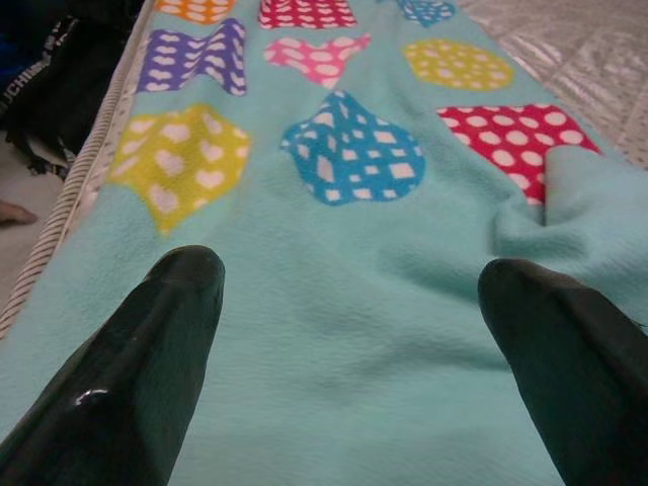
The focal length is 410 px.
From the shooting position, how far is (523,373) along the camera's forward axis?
8.4 cm

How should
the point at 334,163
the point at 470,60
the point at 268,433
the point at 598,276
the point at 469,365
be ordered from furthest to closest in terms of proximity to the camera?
the point at 470,60
the point at 334,163
the point at 598,276
the point at 469,365
the point at 268,433

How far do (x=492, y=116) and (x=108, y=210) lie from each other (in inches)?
13.70

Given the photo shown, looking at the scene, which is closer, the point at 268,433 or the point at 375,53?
the point at 268,433

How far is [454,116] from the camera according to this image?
39.7cm

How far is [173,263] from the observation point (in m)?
0.088

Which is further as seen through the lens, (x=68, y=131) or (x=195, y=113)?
(x=68, y=131)

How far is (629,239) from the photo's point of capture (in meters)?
0.246

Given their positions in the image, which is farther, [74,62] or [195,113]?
[74,62]

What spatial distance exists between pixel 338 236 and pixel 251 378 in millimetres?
106

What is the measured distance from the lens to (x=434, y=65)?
0.478 metres

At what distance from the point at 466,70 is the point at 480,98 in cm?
6.9

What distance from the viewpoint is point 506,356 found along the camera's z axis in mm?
92

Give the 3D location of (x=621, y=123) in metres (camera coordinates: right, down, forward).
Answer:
(0.314, -0.124, 0.435)

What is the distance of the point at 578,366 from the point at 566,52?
25.57 inches

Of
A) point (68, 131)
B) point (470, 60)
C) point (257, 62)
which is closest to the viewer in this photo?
point (257, 62)

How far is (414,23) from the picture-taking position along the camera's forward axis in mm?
575

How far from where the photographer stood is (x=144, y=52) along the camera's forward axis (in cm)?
42.4

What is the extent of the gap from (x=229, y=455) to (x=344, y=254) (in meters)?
0.124

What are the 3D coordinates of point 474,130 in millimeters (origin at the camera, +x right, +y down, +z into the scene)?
(138, -102, 382)

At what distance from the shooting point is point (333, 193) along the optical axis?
11.47 inches

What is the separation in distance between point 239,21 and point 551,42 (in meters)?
0.446

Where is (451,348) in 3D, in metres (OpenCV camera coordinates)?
(0.062, 0.054, 0.203)
